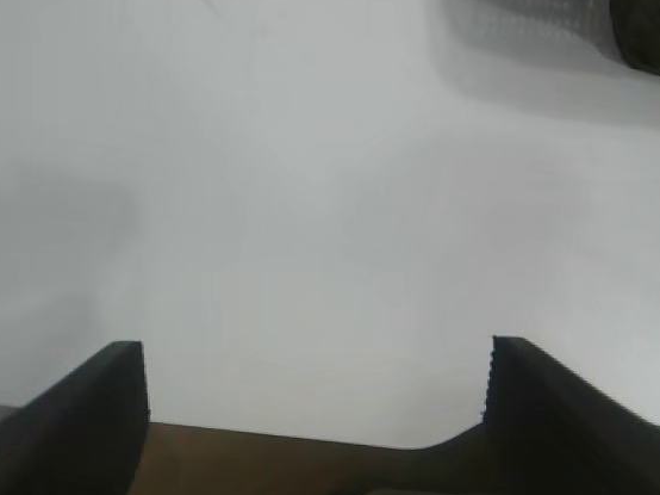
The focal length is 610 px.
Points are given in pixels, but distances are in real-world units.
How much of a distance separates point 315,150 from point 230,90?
0.056 m

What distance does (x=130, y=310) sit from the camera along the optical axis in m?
0.300

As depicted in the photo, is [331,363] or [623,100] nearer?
[331,363]

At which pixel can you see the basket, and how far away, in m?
(654, 20), 0.284 m

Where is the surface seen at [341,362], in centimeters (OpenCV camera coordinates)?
(0.5, 5.6, 30.1)

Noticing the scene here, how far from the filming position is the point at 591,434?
0.088m

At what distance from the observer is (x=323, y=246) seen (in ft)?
1.024

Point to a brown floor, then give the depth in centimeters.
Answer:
[256,480], 29.0 centimeters

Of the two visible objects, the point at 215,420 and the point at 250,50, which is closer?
the point at 215,420

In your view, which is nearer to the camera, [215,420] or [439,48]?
[215,420]

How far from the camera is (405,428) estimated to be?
0.976ft

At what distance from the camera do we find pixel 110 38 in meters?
0.327

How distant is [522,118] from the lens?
33.3 centimetres

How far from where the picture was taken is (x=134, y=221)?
30.8 centimetres

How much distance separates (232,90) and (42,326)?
0.152 metres

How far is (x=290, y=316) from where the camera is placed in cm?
30.4

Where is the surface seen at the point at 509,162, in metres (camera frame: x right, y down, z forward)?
(0.095, -0.045, 0.328)

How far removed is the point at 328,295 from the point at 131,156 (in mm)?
123
